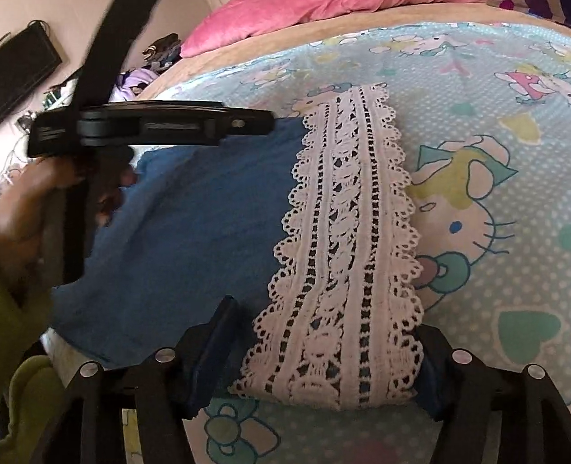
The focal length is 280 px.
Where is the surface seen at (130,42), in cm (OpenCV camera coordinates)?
(-9.1, -10.6, 11.2)

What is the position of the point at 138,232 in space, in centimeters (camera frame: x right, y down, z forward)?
(-12.5, 0.1, 21.2)

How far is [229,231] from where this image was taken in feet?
0.543

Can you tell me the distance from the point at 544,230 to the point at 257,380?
0.465 ft

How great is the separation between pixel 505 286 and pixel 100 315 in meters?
0.248

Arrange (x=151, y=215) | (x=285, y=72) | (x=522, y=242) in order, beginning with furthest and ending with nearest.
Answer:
(x=285, y=72) > (x=151, y=215) > (x=522, y=242)

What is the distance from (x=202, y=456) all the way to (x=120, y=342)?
0.299ft

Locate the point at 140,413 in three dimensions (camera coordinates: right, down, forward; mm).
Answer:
(-38, 46, 53)

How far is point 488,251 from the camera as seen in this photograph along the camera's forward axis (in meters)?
0.098

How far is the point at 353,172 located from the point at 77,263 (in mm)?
205

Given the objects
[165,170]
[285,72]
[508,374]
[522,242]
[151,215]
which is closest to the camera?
[508,374]

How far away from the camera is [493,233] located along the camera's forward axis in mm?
101

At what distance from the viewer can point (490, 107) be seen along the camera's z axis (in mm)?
151

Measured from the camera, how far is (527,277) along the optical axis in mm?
82

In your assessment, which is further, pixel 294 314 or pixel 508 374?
pixel 294 314

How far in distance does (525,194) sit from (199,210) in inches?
8.09

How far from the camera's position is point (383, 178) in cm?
13.2

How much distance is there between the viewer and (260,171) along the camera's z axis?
19.1cm

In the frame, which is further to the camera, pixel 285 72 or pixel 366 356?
pixel 285 72

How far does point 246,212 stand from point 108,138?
0.311 feet

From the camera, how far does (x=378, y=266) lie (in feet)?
0.341

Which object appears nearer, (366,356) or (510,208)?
(366,356)

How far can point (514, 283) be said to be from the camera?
84 millimetres
